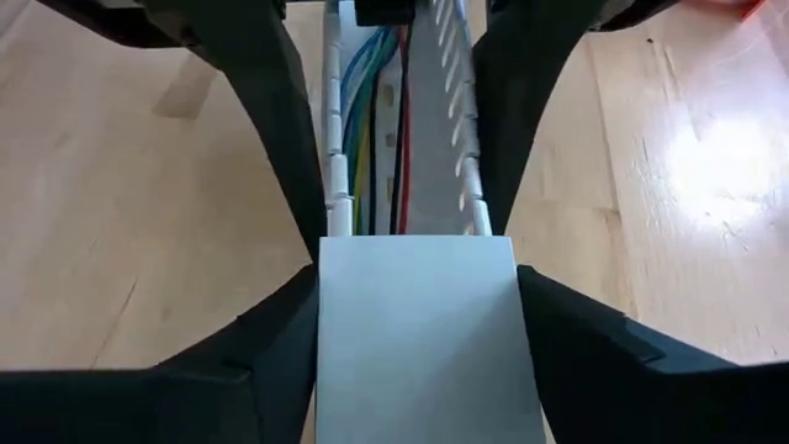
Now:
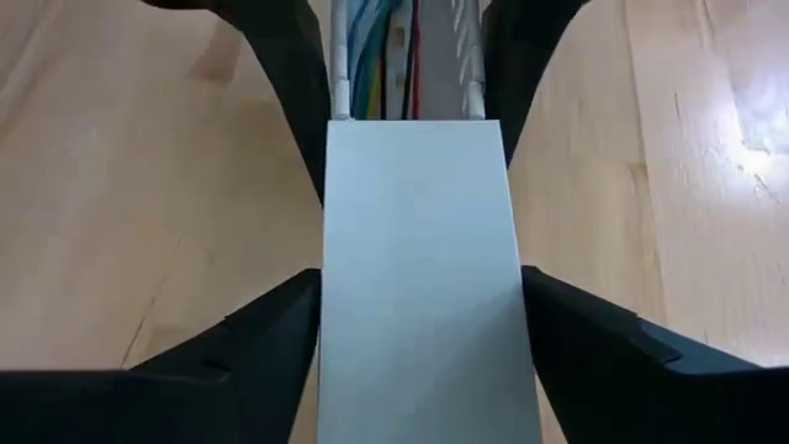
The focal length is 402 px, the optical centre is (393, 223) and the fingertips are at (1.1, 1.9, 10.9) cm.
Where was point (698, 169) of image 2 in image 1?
[668, 214]
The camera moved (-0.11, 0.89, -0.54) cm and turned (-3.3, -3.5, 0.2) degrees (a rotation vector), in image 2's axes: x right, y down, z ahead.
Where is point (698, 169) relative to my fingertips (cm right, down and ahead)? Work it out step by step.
In image 1: (668, 214)
Lens distortion: small
Corrected for the turn = (668, 214) rotated by (3.3, 3.5, -0.2) degrees = (707, 189)
Parallax in y = 189 - 169 = 20 px
Pixels from centre = 189 - 223 = -34 px
Depth = (focal length * move down - pixels from centre * move ahead) / parallax = (402 * 0.89 - (-34) * (-0.54)) / 20 = (357.78 - 18.36) / 20 = 339.42 / 20 = 17.0 cm
Right of the camera ≈ 13.1 cm
Down from the camera ≈ -2.3 cm
From the fingertips = (right, down, depth) - fingertips = (13.1, -2.3, 17.0) - (1.1, 1.9, 10.9) = (12.0, -4.2, 6.1) cm
Would closing now pinch that exact spot? no
